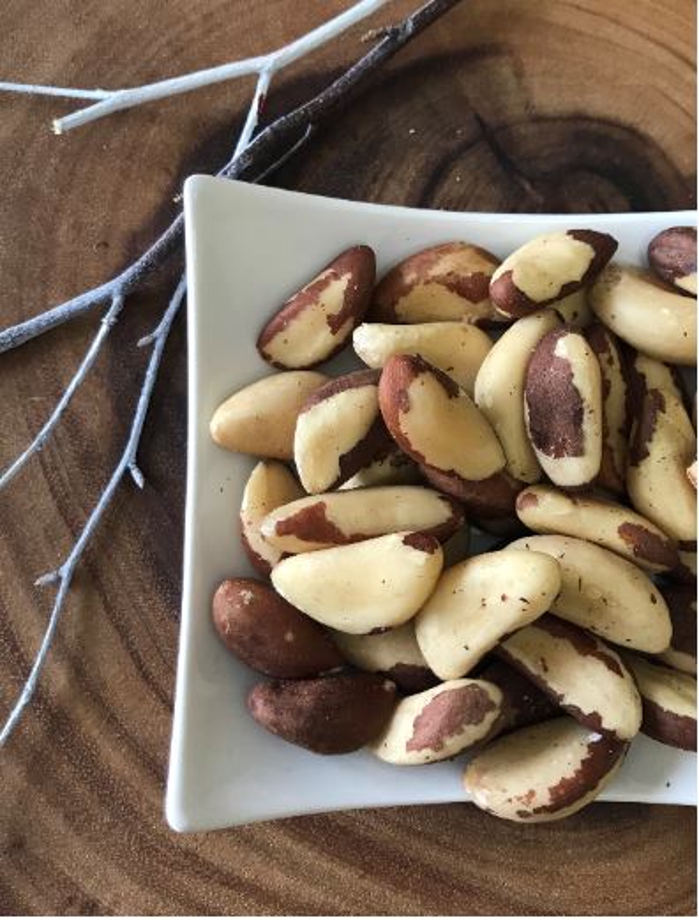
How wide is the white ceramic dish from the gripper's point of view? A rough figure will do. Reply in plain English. That'd be about 13cm.
